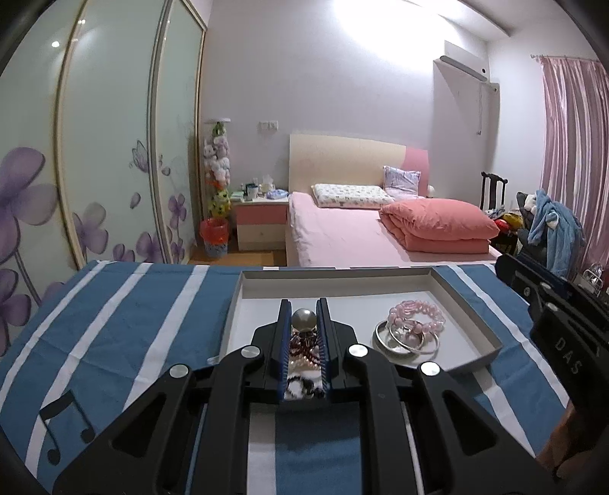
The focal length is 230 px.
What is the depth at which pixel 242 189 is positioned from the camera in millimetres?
2139

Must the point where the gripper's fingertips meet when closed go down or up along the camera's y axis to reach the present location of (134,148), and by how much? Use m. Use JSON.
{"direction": "up", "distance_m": 0.586}

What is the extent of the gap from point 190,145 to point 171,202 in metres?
0.618

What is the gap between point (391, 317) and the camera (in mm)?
285

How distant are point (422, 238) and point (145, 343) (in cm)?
126.5

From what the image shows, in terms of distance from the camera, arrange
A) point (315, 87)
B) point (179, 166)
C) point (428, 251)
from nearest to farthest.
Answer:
point (428, 251)
point (179, 166)
point (315, 87)

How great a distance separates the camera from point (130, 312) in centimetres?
27.1

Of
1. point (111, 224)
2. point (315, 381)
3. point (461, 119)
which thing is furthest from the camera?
point (461, 119)

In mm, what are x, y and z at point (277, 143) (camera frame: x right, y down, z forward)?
(-242, -963, 2027)

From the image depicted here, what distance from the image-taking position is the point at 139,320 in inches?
10.35

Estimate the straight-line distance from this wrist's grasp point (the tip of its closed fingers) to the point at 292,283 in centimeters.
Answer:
22.2

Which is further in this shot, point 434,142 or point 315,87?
point 434,142

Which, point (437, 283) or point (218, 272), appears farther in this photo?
point (218, 272)

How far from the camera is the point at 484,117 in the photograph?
1.995m

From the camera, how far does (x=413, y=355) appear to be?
9.39 inches

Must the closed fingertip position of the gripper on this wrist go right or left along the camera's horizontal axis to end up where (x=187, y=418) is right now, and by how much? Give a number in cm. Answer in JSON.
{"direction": "left", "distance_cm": 3.4}

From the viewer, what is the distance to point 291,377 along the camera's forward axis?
21.2cm

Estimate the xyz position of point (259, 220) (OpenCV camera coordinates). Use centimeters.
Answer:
(-37.9, -22.5, 196.2)

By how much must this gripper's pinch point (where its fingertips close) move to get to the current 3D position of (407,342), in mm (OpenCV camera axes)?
(129, 83, 124)

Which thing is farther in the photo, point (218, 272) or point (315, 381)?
point (218, 272)

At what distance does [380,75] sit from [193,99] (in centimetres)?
181.3

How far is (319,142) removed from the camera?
200.9cm

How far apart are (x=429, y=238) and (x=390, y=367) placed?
1.256 meters

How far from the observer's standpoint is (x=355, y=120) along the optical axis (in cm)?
199.5

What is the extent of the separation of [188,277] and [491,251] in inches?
67.35

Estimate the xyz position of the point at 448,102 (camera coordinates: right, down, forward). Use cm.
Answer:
(166.2, -165.3, 193.1)

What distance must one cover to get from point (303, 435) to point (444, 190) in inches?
113.61
